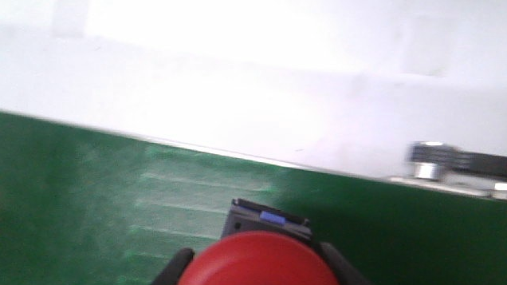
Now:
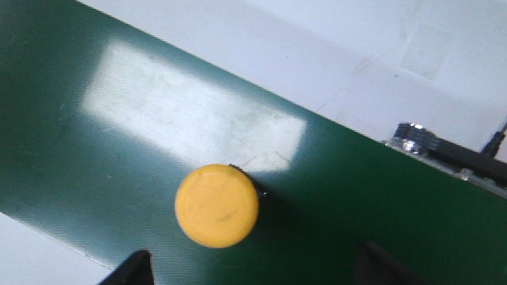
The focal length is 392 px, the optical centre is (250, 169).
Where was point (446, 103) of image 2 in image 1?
[466, 100]
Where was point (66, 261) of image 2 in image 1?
out of view
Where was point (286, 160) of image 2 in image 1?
hidden
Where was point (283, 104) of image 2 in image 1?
[272, 165]
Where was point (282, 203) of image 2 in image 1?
hidden
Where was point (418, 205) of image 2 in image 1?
[463, 245]
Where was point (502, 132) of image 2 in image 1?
out of view
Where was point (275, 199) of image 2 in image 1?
hidden
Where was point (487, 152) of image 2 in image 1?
out of view
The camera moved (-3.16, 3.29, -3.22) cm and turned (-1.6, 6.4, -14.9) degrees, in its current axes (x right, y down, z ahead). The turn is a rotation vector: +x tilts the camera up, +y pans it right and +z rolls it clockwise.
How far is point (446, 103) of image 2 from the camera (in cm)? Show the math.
In image 1: (466, 100)
Lens distortion: small
Without the rotation = (466, 100) rotated by (1.6, -6.4, 14.9) degrees = (424, 142)
Parallax in y = 142 - 103 = 39 px
Pixels from centre = 142 - 169 = -27 px
Depth = (focal length × move down - pixels from centre × move ahead) / parallax = (392 × 3.29 - (-27) × (-3.22)) / 39 = (1289.68 - 86.94) / 39 = 1202.74 / 39 = 30.8 cm
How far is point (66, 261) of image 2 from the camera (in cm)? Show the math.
In image 1: out of view, so can't triangulate
Depth by eye ≈ 32.3 cm
